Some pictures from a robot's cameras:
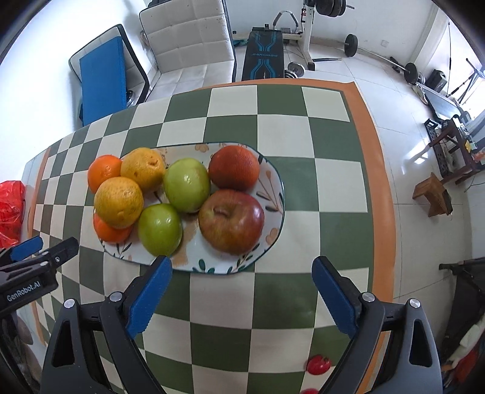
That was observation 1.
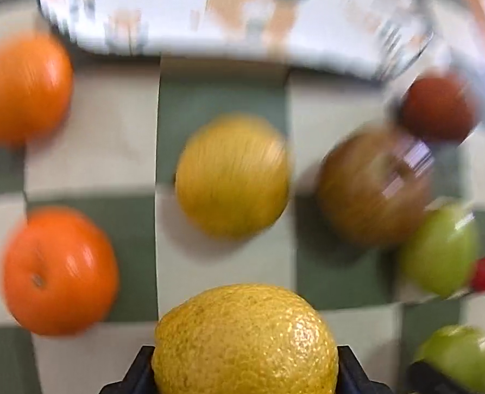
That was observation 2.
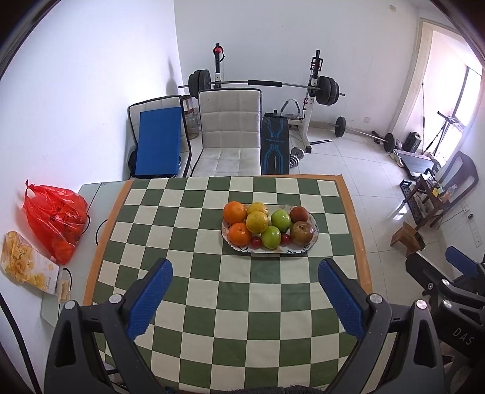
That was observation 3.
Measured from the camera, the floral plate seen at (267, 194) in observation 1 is 21 cm away.
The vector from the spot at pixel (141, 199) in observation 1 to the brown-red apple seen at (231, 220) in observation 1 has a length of 10 cm.
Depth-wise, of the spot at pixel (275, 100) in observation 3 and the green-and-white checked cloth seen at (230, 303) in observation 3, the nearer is the green-and-white checked cloth seen at (230, 303) in observation 3.
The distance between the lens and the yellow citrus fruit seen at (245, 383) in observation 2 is 8 cm.
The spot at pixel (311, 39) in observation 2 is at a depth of 20 cm.
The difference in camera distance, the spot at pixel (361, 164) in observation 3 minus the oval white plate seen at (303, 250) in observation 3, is 134 cm.
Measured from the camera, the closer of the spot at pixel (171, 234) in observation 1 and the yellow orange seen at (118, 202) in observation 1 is the yellow orange seen at (118, 202) in observation 1.
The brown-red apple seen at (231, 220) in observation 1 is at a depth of 16 cm.
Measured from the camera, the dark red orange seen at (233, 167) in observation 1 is 18 cm away.
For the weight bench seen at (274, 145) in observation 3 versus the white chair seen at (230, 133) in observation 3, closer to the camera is the white chair.
